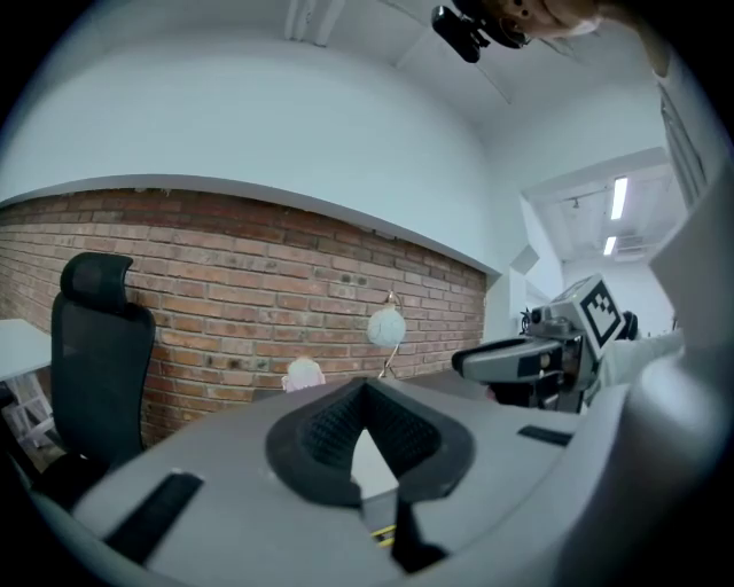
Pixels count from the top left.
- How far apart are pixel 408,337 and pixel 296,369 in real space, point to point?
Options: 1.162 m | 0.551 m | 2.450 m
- 0.551 m
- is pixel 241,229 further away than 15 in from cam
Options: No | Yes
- Yes
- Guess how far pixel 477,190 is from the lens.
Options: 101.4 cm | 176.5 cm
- 101.4 cm
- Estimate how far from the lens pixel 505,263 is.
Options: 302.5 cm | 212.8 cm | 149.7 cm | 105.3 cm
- 105.3 cm
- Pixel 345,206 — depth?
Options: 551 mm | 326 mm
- 551 mm
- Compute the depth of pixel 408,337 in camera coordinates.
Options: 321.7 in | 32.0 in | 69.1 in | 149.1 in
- 32.0 in
